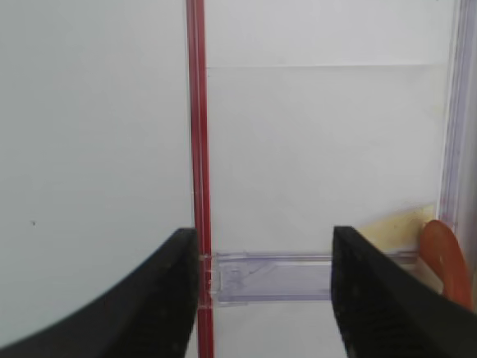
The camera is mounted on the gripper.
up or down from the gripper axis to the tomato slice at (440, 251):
Down
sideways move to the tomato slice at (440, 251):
Right 10.5 centimetres
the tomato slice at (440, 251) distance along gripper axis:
10.1 centimetres
